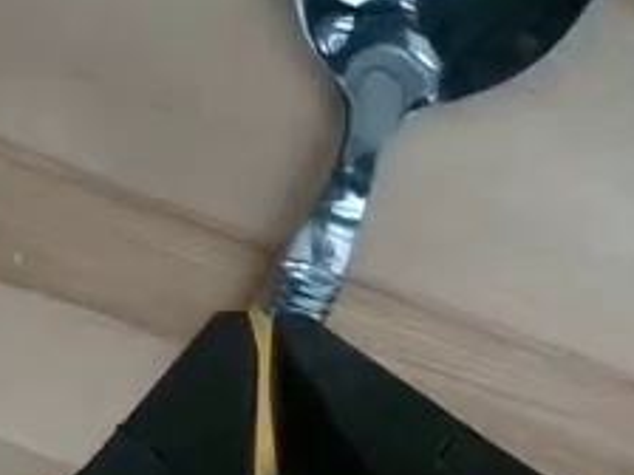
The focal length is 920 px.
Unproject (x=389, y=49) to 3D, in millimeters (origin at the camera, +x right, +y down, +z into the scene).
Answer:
(10, -27, 136)

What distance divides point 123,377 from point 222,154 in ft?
0.149

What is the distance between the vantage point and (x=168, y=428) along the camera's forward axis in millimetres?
74

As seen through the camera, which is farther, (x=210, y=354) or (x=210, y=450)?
(x=210, y=354)

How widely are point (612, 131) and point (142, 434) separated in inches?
4.08

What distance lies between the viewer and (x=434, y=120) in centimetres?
14.7

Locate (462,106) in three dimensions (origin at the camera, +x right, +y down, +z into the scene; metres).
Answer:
(0.022, -0.021, 0.147)

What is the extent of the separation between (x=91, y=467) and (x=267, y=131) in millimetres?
85

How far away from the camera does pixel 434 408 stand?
0.082m

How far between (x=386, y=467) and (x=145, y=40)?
87 millimetres

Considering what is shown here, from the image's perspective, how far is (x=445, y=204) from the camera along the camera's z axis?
0.154m

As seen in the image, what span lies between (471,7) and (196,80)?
4.2 centimetres

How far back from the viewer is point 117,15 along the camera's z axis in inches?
5.27

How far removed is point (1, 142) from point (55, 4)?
24 millimetres

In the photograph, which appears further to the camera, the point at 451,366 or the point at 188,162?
the point at 451,366

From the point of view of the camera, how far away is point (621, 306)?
166 millimetres

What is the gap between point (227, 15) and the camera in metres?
0.136

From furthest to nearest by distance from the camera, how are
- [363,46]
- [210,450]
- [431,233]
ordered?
[431,233]
[363,46]
[210,450]

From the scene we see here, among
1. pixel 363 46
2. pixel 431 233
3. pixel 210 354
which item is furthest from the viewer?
pixel 431 233

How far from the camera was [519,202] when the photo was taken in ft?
0.509

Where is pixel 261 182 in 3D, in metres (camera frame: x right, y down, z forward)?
(-0.009, -0.009, 0.148)

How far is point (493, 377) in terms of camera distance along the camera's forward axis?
16.9cm
